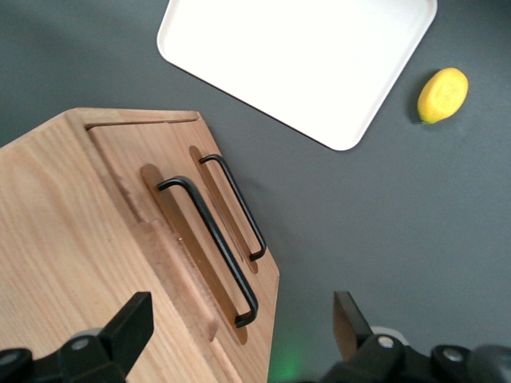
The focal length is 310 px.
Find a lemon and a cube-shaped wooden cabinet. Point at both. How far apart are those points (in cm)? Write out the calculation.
Lemon: pixel (441, 94), depth ≈ 44.8 cm
Cube-shaped wooden cabinet: pixel (64, 238), depth ≈ 24.8 cm
Gap across the image ≈ 46.4 cm
Depth gap = 44.8 − 24.8 = 20.0 cm
Total distance = √(gap across the image² + depth gap²) = √(46.4² + 20.0²) = 50.5 cm
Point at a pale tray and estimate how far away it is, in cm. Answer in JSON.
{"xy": [303, 57], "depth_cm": 49.4}
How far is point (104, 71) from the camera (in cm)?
54.6
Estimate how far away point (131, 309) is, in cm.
12.4
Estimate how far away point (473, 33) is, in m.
0.455
